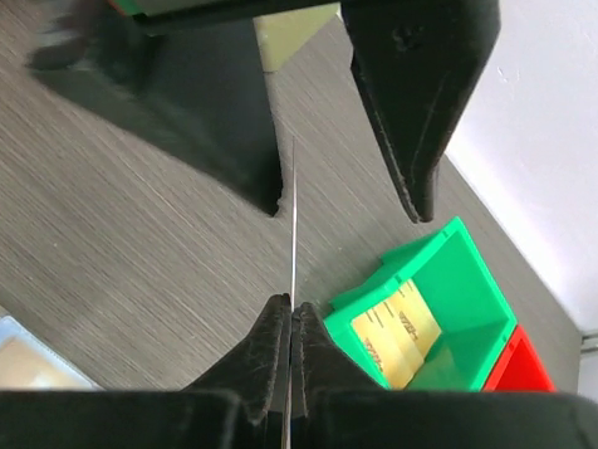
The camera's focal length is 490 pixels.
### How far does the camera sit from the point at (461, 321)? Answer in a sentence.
The point at (461, 321) sits about 0.486 m away.

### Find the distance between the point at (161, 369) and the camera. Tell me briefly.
Close to 0.312 m.

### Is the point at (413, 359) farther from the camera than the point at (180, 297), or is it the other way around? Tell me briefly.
Looks like the point at (413, 359).

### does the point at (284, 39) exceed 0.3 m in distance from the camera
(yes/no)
Yes

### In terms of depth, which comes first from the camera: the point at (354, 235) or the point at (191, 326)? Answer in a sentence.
The point at (191, 326) is the nearer one.

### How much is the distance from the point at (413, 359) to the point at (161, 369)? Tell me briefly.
Looks like 0.249 m.

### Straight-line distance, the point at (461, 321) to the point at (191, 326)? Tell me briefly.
Best guess: 0.281 m.

